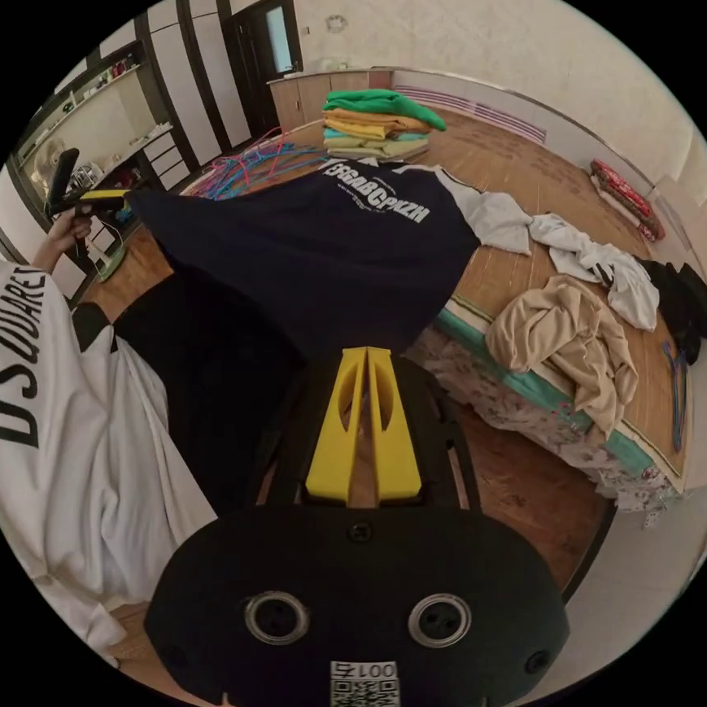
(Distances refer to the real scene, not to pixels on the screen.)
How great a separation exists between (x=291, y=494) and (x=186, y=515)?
20.1cm

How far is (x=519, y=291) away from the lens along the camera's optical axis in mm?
354

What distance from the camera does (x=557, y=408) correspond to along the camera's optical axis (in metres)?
0.318

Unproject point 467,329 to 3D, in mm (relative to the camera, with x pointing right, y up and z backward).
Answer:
(184, 39, -342)

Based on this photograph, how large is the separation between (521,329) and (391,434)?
33.3cm

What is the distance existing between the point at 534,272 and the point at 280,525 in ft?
1.849

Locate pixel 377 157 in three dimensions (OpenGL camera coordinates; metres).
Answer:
(0.070, 0.579, -0.526)

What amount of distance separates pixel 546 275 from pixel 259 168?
0.906 meters

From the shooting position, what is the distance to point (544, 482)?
633 mm

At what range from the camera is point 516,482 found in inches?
25.73

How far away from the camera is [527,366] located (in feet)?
0.931

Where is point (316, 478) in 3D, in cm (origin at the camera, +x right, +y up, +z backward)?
(-1.1, -3.7, -6.2)

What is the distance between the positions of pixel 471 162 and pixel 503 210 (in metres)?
0.448

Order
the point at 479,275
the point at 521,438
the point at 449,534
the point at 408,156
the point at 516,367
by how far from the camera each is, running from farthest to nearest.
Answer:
the point at 521,438 → the point at 408,156 → the point at 479,275 → the point at 516,367 → the point at 449,534

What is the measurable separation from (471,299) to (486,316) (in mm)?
39

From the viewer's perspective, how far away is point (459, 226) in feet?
1.298

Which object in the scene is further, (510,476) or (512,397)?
(510,476)

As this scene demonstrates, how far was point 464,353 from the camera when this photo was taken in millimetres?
397

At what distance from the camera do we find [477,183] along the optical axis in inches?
20.63

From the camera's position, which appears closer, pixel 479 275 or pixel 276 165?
pixel 479 275

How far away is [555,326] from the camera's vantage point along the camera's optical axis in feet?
0.927

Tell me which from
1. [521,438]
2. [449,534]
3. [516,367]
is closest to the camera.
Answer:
[449,534]

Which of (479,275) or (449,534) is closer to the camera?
(449,534)
